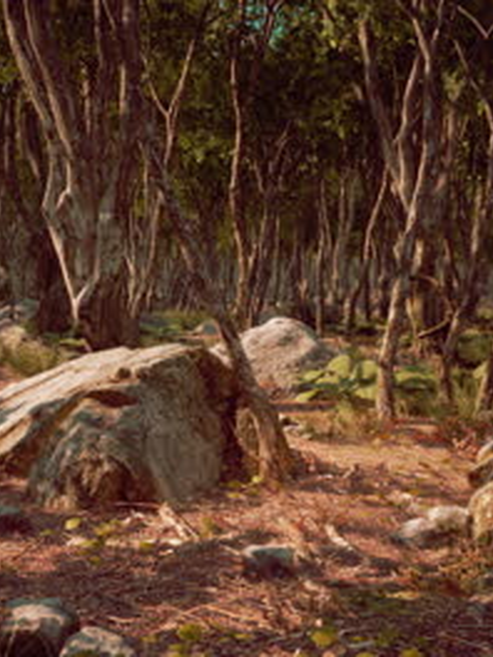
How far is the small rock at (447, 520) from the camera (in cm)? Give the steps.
Opposite edges: (425, 518), (469, 518)
Physical size ≈ 25.4 cm
Size in the image = 469 - 425 = 44 px
Focal length ≈ 560 px
Distance = focal length · physical size / size in the image = 560 · 25.4 / 44 = 323.3 cm
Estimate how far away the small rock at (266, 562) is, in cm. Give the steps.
Opposite edges: (242, 560), (299, 560)
Physical size ≈ 28.7 cm
Size in the image = 299 - 242 = 57 px
Distance = focal length · physical size / size in the image = 560 · 28.7 / 57 = 282.0 cm
